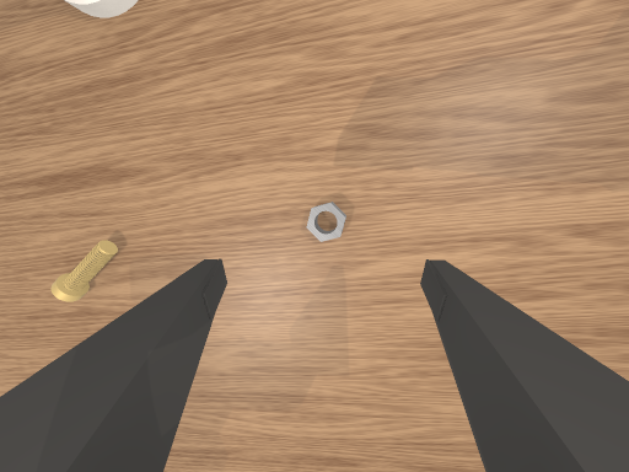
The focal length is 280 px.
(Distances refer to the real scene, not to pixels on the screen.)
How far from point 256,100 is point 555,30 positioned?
0.196 meters

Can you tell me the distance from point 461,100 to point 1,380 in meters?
0.520

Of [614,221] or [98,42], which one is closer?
[614,221]

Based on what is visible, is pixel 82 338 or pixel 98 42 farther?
pixel 82 338

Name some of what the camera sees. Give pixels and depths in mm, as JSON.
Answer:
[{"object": "bolt", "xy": [84, 273], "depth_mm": 242}, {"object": "nut", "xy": [326, 234], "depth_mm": 206}]

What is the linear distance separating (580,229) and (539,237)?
24 millimetres

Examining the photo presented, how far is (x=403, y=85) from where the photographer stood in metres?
0.192

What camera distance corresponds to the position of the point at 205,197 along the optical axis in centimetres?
23.1

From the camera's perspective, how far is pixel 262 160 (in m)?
0.218

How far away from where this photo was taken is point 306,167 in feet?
0.698

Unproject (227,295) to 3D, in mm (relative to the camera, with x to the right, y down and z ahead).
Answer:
(-75, 51, 244)

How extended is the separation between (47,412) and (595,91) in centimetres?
28.6

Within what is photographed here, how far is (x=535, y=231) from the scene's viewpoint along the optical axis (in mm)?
194

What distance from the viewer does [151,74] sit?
220mm

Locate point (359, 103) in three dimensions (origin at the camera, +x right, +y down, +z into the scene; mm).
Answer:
(32, -93, 199)

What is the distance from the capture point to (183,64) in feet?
0.704

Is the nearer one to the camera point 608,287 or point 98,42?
point 608,287

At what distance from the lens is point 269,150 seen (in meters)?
0.215
